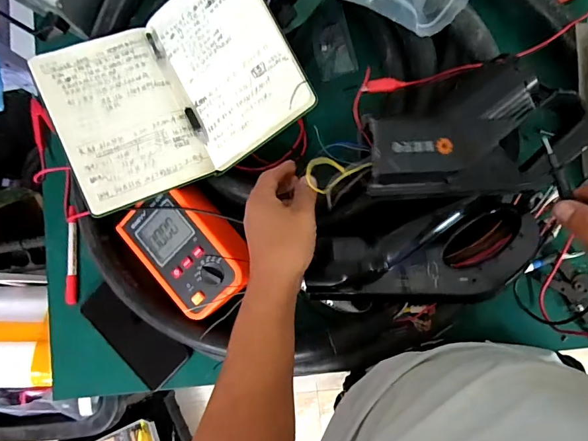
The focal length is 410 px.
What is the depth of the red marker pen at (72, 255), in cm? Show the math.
Edges: (73, 207), (71, 305)
Physical size across the line of sight ≈ 14.1 cm
Size in pixels = √((73 - 71)² + (305 - 207)²) = 98 px
Depth = focal length · physical size / size in pixels = 410 · 14.1 / 98 = 59.0 cm
